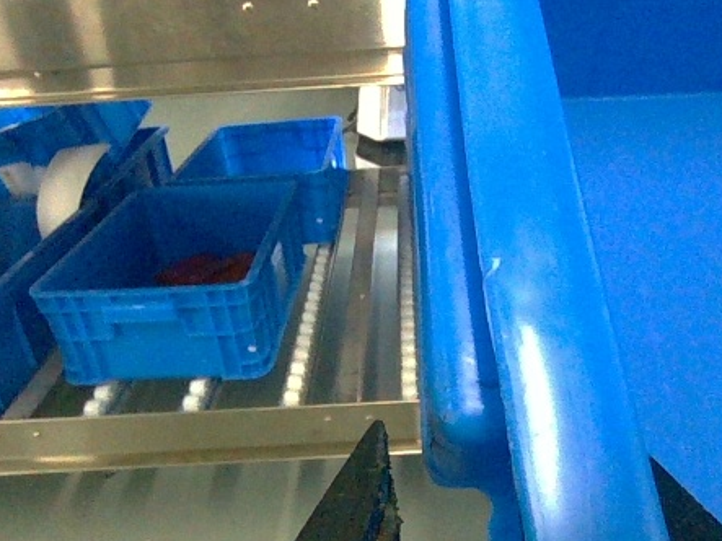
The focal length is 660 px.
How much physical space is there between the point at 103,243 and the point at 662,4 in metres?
1.049

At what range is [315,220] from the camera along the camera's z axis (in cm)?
136.7

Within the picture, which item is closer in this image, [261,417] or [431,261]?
[431,261]

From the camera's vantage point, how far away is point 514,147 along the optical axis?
3.75 inches

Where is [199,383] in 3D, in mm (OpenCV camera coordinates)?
(-244, 174, 1020)

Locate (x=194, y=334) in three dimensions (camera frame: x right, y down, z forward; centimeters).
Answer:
(-23.8, 9.4, 96.8)

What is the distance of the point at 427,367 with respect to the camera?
0.090 meters

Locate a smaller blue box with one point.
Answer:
(173, 284)

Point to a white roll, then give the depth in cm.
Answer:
(67, 186), 125.1 cm

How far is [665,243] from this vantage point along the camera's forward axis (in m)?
0.273

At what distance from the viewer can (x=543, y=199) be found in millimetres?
89

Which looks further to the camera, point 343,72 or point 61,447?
point 61,447

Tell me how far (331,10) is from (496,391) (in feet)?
1.785

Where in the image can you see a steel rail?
(124,39)

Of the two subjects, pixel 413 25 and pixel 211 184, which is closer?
pixel 413 25

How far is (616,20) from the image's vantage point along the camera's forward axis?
27.4 centimetres

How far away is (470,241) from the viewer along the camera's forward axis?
9.3 cm

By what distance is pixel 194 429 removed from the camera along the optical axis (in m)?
0.939

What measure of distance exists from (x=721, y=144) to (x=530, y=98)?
0.240m

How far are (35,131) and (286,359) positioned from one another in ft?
2.159
